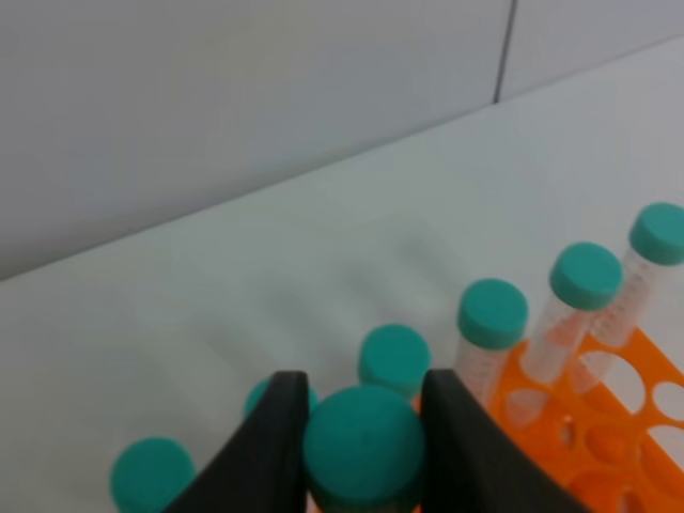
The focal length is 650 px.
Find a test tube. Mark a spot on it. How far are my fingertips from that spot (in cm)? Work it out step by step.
Where the fingertips would meet: at (366, 418), depth: about 12.4 cm
Test tube: at (493, 310), depth: about 22.8 cm
Ahead = object depth - fingertip depth = 22.8 - 12.4 = 10.4 cm
Right of the fingertips: about 4.8 cm
Down from the fingertips: about -1.3 cm
Total distance = sqrt(ahead^2 + right^2 + down^2) = sqrt(10.4^2 + 4.8^2 + (-1.3)^2) = 11.5 cm
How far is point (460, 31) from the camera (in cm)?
42.2
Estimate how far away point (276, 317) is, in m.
0.360
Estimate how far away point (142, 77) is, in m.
0.341
